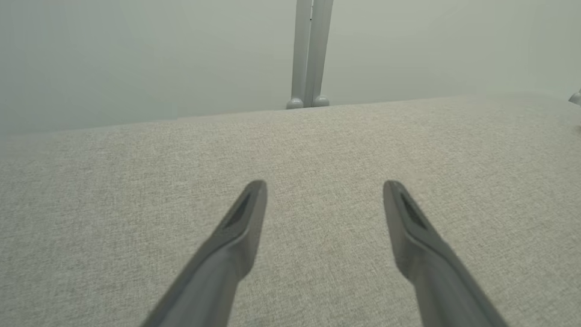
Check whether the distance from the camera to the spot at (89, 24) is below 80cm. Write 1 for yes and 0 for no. 1
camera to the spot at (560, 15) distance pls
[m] 0.715m
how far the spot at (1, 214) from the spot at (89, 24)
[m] 0.394m
